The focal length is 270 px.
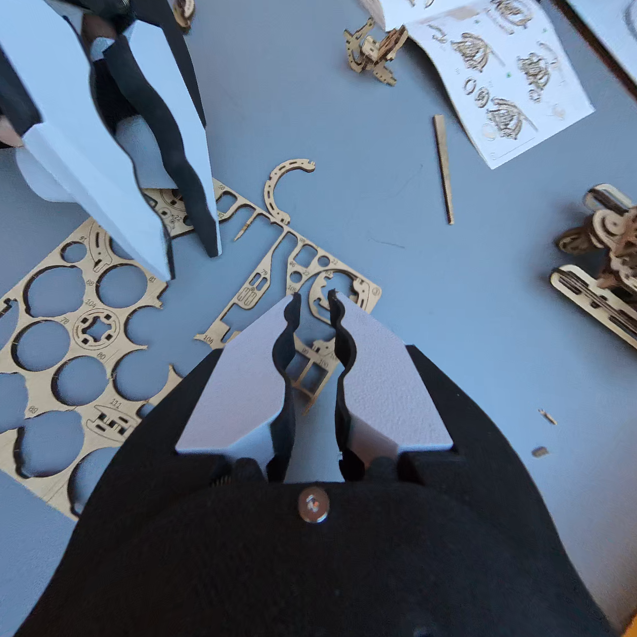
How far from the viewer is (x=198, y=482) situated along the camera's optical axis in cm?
5.7

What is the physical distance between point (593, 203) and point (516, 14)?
0.187 metres

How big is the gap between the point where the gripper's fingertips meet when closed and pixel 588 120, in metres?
0.311

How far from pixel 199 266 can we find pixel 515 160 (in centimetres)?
25.9

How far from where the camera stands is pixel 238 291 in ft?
0.527

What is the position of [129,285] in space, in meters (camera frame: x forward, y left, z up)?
(0.151, 0.107, 0.019)

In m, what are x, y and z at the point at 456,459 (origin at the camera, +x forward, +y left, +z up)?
(0.062, -0.032, -0.032)

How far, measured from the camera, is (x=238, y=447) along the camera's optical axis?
0.064 m

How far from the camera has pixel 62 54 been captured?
8.9 cm

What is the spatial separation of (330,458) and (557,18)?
45.8 cm

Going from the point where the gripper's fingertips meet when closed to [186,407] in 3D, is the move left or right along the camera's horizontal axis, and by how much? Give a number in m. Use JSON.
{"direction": "left", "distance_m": 0.035}

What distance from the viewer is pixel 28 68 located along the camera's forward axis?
8.2 centimetres

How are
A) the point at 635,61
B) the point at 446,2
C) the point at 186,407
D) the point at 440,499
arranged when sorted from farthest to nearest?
the point at 635,61, the point at 446,2, the point at 186,407, the point at 440,499

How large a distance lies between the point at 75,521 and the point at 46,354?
82mm

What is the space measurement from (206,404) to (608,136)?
388mm

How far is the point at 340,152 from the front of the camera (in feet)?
0.634

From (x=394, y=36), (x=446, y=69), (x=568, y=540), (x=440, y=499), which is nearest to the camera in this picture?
(x=440, y=499)

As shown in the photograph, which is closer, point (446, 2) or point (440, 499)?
point (440, 499)

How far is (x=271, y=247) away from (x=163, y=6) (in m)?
0.117

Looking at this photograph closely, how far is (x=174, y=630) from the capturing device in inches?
1.46

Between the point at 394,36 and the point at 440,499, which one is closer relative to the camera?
the point at 440,499

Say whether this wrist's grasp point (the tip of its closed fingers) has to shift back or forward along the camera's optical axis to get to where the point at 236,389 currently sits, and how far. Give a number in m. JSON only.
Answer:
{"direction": "back", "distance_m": 0.074}

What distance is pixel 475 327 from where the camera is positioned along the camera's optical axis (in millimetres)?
181

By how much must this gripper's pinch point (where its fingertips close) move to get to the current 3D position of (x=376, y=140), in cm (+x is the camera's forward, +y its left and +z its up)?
(4.7, -4.5, 12.0)

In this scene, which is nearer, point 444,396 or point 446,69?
point 444,396

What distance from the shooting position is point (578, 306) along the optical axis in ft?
0.649

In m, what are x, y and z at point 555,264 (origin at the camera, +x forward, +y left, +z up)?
(0.203, -0.180, 0.041)
